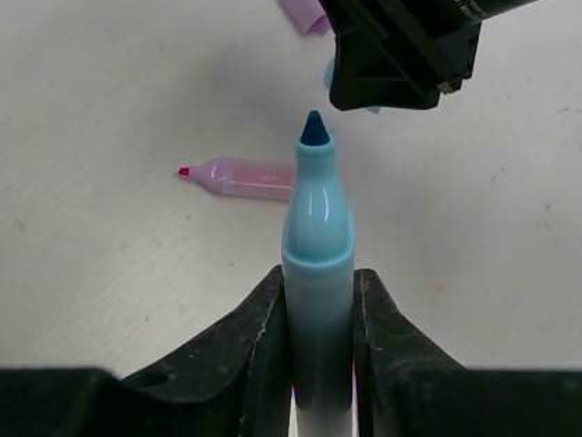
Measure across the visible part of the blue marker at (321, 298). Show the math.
True size ~ 1.3 cm
Endpoints: (286, 298), (352, 298)
Apparent size = 352 - 286 = 66 px
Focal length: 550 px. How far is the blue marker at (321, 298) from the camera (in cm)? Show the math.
Depth = focal length * true size / apparent size = 550 * 1.3 / 66 = 10.8 cm
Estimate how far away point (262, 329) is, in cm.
9.9
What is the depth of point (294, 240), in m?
0.101
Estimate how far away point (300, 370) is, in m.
0.104
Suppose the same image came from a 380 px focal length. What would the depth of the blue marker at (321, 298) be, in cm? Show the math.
Depth = focal length * true size / apparent size = 380 * 1.3 / 66 = 7.5 cm
